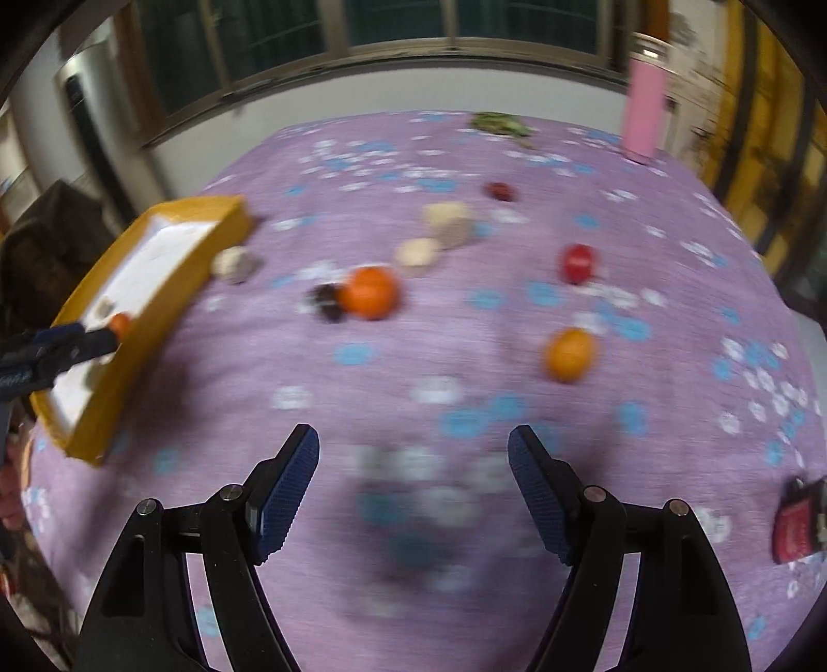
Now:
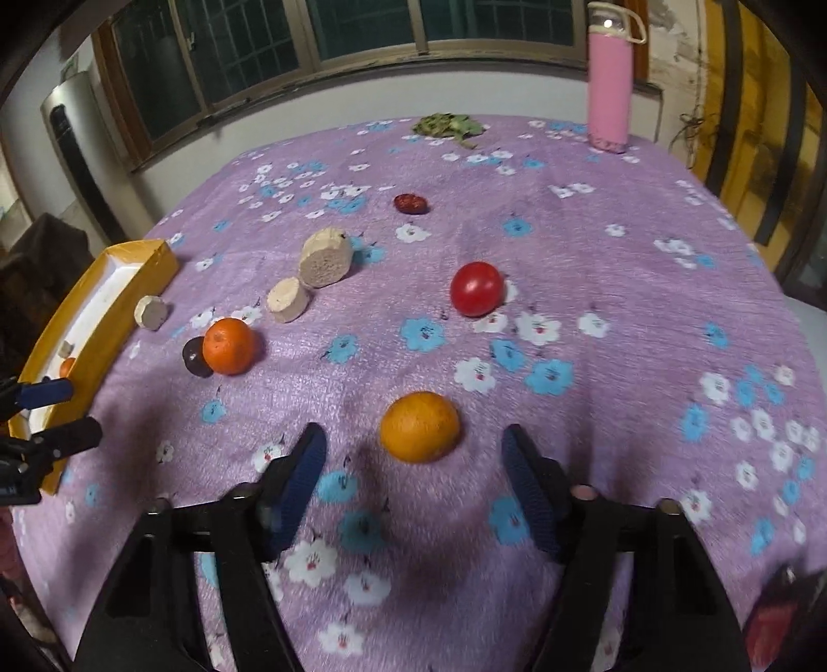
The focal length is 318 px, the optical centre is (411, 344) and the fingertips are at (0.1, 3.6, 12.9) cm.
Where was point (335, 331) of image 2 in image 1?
[474, 286]
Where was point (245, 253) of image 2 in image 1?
[342, 216]
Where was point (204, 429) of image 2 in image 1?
[348, 371]
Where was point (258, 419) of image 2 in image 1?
[414, 358]
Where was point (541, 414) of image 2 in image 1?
[635, 353]
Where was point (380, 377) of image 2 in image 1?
[522, 323]
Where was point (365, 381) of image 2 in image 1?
[511, 325]
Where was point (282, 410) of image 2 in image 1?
[441, 348]
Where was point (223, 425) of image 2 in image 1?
[373, 366]
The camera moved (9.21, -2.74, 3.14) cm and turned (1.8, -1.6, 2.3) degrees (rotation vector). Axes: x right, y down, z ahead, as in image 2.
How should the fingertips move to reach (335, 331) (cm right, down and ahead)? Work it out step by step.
In image 1: (474, 286)
Lens distortion: small
With the camera's turn undone = (474, 286) rotated by (-1.8, 1.6, -2.3) degrees = (481, 293)
Disparity in x = 481 - 335 = 146 px
Pixels from centre = 481 - 411 = 70 px
Depth = (focal length * move right - pixels from centre * move ahead) / disparity = (318 * 9.21 - 70 * 3.14) / 146 = (2928.78 - 219.8) / 146 = 2708.98 / 146 = 18.6 cm
Right of the camera = (x - centre x) * depth / focal length = (335 - 411) * 18.6 / 318 = -4.4 cm
Down from the camera = (y - centre y) * depth / focal length = (331 - 344) * 18.6 / 318 = -0.8 cm
From the fingertips = (right, down, depth) - fingertips = (-4.4, -0.8, 18.6) - (0.1, 3.6, 12.9) = (-4.5, -4.4, 5.7) cm
Would the fingertips close on that exact spot? no
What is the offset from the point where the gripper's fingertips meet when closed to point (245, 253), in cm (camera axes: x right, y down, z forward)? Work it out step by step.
In image 1: (342, 216)
Lens distortion: too large to triangulate
Depth by eye ~ 26.3 cm
Right of the camera ~ -15.6 cm
Down from the camera ~ -8.7 cm
From the fingertips = (right, down, depth) - fingertips = (-15.6, -8.7, 26.3) - (0.1, 3.6, 12.9) = (-15.7, -12.3, 13.4) cm
Would the fingertips close on that exact spot? no
